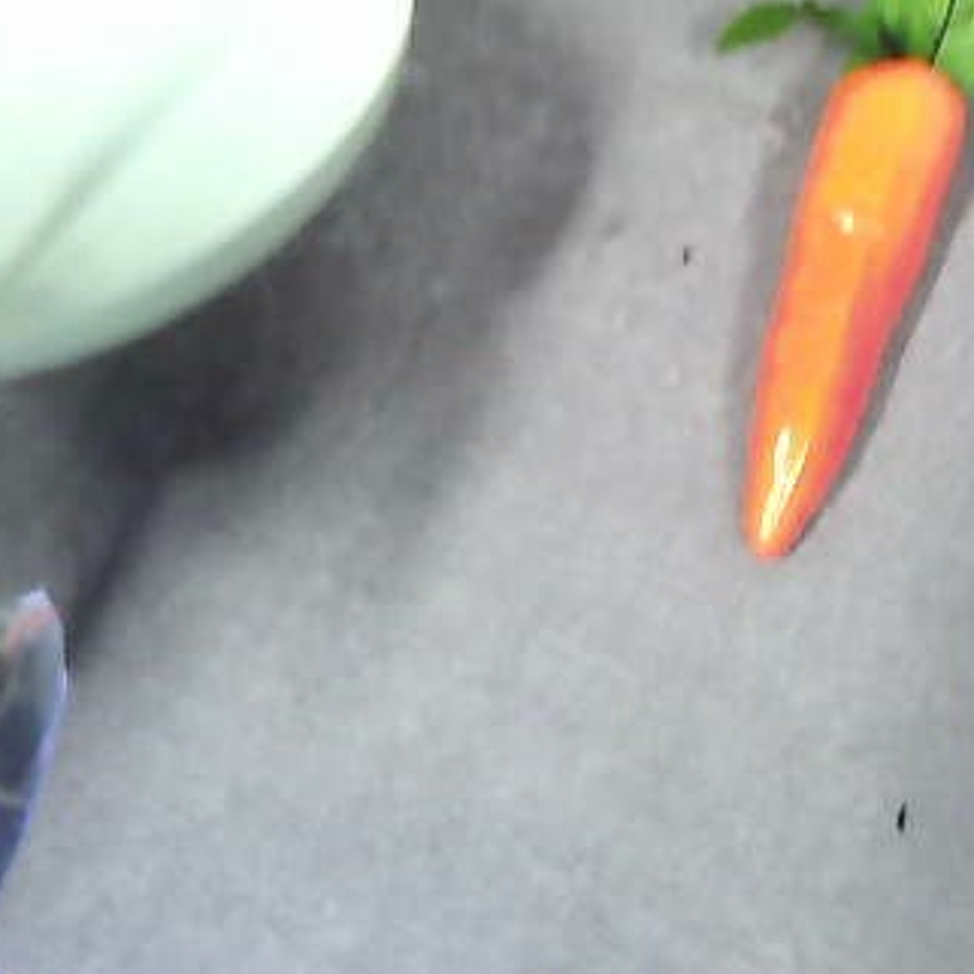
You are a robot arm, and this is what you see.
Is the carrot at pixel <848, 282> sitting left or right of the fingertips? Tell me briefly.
Right, that's it.
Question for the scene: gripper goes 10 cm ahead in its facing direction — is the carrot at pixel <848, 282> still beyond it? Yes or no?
Yes.
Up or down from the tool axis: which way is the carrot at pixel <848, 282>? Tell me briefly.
Go down.
